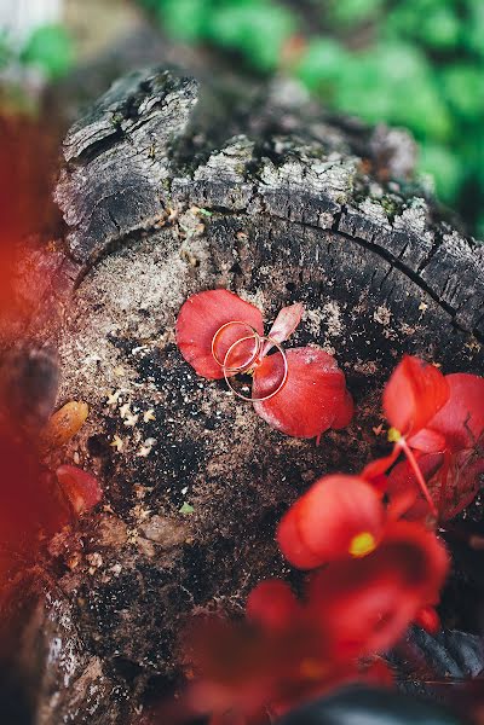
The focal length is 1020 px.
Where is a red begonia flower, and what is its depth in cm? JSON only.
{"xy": [275, 373], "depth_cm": 32.5}
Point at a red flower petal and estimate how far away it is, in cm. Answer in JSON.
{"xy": [379, 590], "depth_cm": 25.4}
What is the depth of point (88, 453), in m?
0.322
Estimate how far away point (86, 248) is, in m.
0.322
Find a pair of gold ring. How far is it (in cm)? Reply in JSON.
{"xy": [252, 359], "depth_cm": 32.3}
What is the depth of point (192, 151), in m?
0.338
